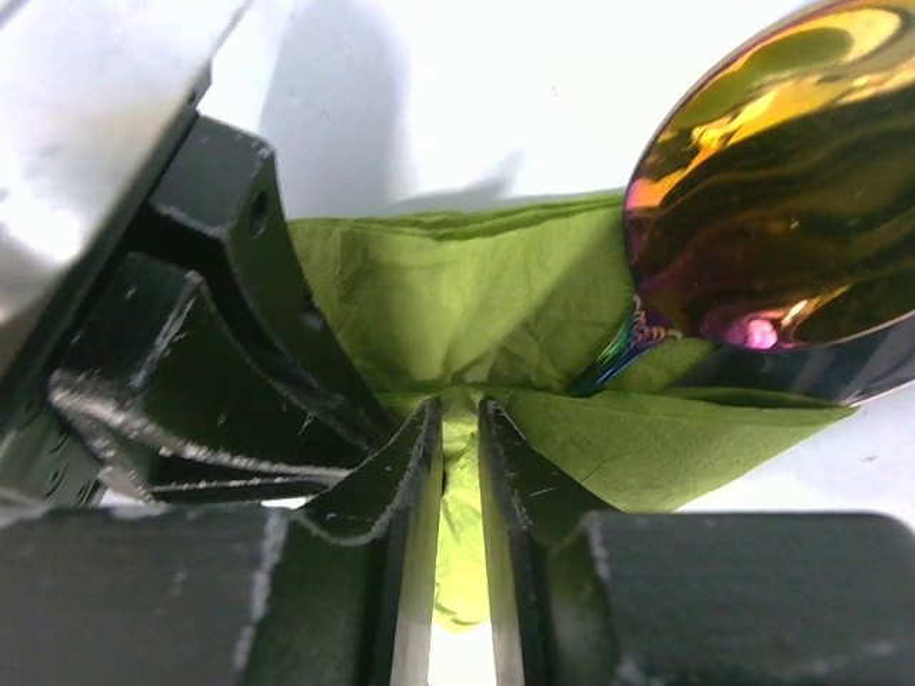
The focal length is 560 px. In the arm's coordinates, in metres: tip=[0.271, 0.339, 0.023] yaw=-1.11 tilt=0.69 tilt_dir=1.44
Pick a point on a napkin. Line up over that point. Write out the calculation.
Napkin: at (431, 286)
Going straight down, the gripper lands at: (463, 405)
Gap right in the picture ≈ -0.006 m
Gap up in the picture ≈ 0.035 m
Picture right, in the arm's axes = (cos(yaw), sin(yaw)) = (cos(-1.11), sin(-1.11)) = (0.445, -0.896)
Picture up, in the arm's axes = (-sin(yaw), cos(yaw)) = (0.896, 0.445)
Move = gap right × picture right + gap up × picture up = -0.006 × (0.445, -0.896) + 0.035 × (0.896, 0.445) = (0.029, 0.021) m
Goal = tip + move = (0.271, 0.339) + (0.029, 0.021) = (0.300, 0.360) m
Length of the move = √(0.029² + 0.021²) = 0.036 m
Already lined up (within 0.02 m)? 0.036 ≥ 0.02, so no
